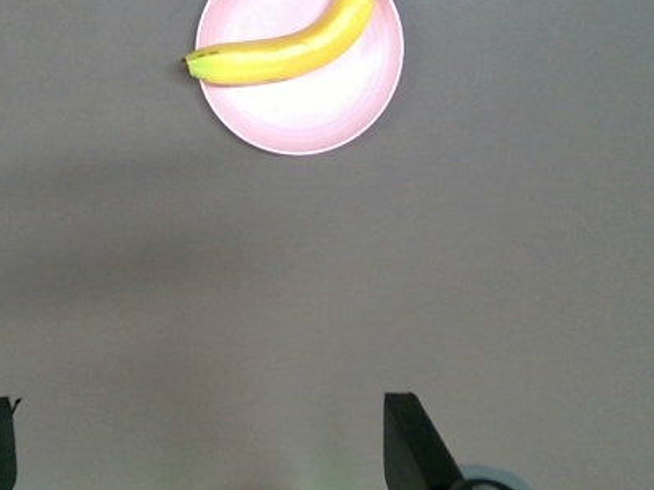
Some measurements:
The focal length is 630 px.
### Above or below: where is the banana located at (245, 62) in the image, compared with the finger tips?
above

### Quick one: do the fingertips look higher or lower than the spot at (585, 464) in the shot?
higher

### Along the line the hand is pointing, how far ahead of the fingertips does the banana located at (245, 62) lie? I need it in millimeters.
417mm

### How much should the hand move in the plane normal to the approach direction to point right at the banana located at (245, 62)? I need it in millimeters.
19mm to the right; 116mm up

